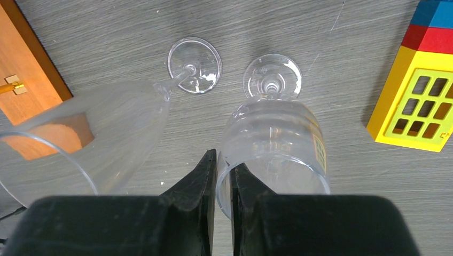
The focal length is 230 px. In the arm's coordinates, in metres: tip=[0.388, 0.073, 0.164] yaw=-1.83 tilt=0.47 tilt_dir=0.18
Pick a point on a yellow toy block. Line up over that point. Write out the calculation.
Yellow toy block: pixel (411, 121)
Spot straight below the gripper: (251, 89)
Offset right in the picture ≈ 0.166 m
Offset up in the picture ≈ -0.012 m
Picture right, in the arm's axes = (cos(yaw), sin(yaw)) = (cos(-1.83), sin(-1.83)) = (-0.256, -0.967)
Picture up, in the arm's axes = (-sin(yaw), cos(yaw)) = (0.967, -0.256)
Move = offset right · picture right + offset up · picture up = 0.166 · (-0.256, -0.967) + (-0.012) · (0.967, -0.256) = (-0.054, -0.157) m
New position = tip + move = (0.388, 0.073) + (-0.054, -0.157) = (0.334, -0.084) m
Distance to move = √((-0.054)² + (-0.157)²) = 0.166 m
Lined up to begin with (within 0.02 m)? 0.166 ≥ 0.02, so no
